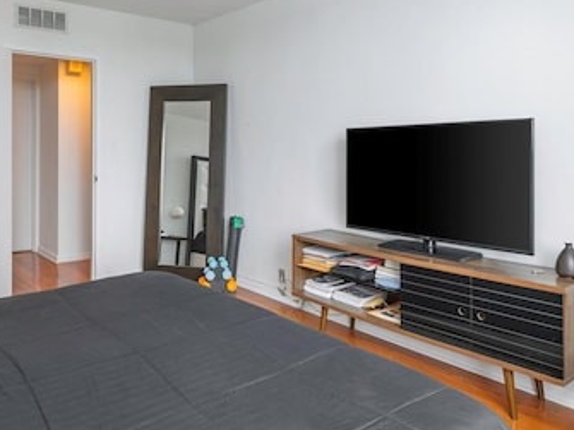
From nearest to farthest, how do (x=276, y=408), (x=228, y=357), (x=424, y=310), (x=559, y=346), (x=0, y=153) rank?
(x=276, y=408) → (x=228, y=357) → (x=559, y=346) → (x=424, y=310) → (x=0, y=153)

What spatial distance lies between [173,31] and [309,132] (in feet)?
6.52

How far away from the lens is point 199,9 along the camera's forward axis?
4144 mm

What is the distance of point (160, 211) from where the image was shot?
447cm

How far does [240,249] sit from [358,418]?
3.25m

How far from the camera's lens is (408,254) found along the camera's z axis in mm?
2899

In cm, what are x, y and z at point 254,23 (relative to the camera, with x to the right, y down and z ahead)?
(-30, -174, 408)

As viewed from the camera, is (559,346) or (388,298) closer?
(559,346)

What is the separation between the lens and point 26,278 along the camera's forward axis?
14.5 feet

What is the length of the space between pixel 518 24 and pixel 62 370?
9.11ft

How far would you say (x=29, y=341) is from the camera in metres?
1.54

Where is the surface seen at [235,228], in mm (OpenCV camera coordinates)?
(-498, 116, 4323)

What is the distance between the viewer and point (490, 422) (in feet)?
4.58

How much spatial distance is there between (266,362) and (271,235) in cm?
260

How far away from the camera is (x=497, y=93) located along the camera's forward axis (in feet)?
9.29

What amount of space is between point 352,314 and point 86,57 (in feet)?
10.2

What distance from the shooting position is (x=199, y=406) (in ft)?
4.17

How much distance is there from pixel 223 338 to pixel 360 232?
198cm

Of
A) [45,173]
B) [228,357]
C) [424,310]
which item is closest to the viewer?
[228,357]

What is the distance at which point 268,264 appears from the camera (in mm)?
4222

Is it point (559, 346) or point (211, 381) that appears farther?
point (559, 346)

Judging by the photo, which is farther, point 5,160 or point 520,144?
point 5,160

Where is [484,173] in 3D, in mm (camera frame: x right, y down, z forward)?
(1016, -239, 2749)
